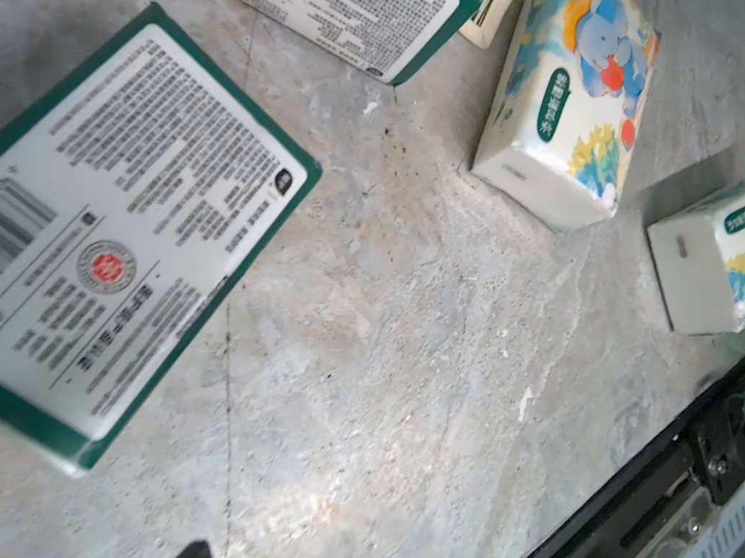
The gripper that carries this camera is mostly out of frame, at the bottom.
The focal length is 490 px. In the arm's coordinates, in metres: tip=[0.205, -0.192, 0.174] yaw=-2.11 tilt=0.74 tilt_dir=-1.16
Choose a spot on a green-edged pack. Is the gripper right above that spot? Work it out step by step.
Green-edged pack: at (69, 238)
Going straight down, the gripper lands at: (243, 422)
Gap right in the image ~ -0.070 m
Gap up in the image ~ 0.070 m
Image right, in the arm's axes = (cos(yaw), sin(yaw)) = (cos(-2.11), sin(-2.11)) = (-0.513, -0.858)
Image up, in the arm's axes = (-sin(yaw), cos(yaw)) = (0.858, -0.513)
Move = gap right * image right + gap up * image up = -0.070 * (-0.513, -0.858) + 0.070 * (0.858, -0.513) = (0.096, 0.024) m
Goal = tip + move = (0.205, -0.192) + (0.096, 0.024) = (0.301, -0.168) m
Distance to move = sqrt(0.096**2 + 0.024**2) = 0.099 m
Lined up (within 0.02 m)? 0.099 >= 0.02, so no
